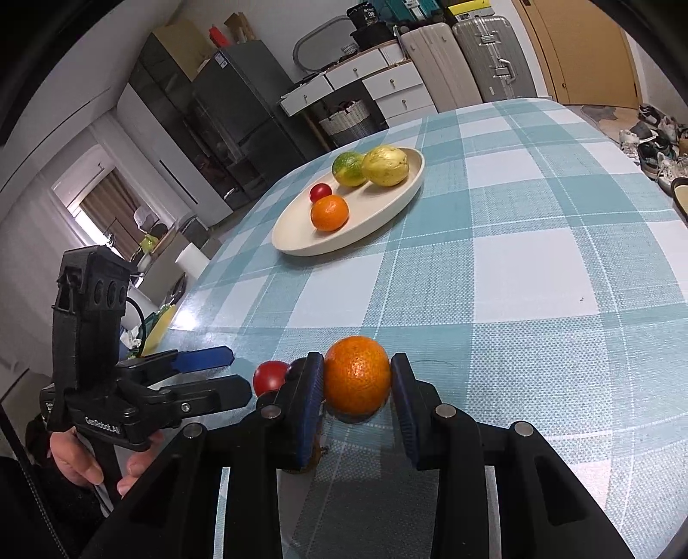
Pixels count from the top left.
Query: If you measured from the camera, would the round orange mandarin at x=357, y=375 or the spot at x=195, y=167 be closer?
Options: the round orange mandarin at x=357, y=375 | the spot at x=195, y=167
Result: the round orange mandarin at x=357, y=375
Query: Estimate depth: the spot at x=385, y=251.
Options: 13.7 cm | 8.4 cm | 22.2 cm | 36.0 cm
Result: 22.2 cm
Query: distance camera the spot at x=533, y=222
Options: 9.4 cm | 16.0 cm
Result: 16.0 cm
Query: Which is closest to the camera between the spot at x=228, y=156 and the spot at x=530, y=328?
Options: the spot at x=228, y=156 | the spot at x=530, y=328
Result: the spot at x=530, y=328
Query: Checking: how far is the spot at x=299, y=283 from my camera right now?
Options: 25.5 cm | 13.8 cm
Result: 25.5 cm
